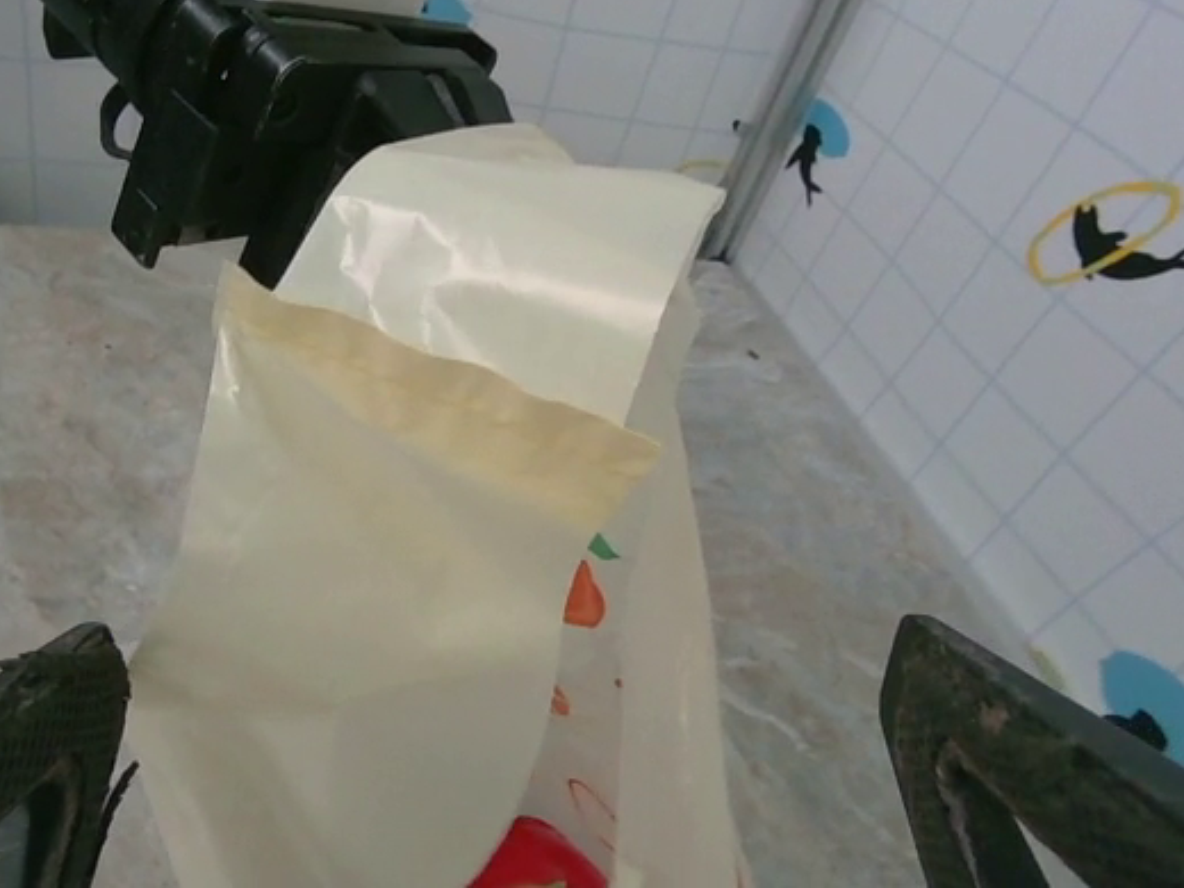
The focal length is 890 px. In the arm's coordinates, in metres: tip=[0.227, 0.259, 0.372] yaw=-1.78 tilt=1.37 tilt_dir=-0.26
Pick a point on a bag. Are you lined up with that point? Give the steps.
Bag: at (433, 547)
Going straight down, the gripper lands at: (479, 727)
Offset right in the picture: about -0.009 m
Offset up in the picture: about 0.014 m
Picture right, in the arm's axes = (cos(yaw), sin(yaw)) = (cos(-1.78), sin(-1.78)) = (-0.208, -0.978)
Picture up, in the arm's axes = (-sin(yaw), cos(yaw)) = (0.978, -0.208)
Move = offset right * picture right + offset up * picture up = -0.009 * (-0.208, -0.978) + 0.014 * (0.978, -0.208) = (0.016, 0.006) m
Target = tip + move = (0.227, 0.259) + (0.016, 0.006) = (0.243, 0.265) m
Length of the move = sqrt(0.016^2 + 0.006^2) = 0.017 m
Lined up (within 0.02 m)? 0.017 < 0.02, so yes
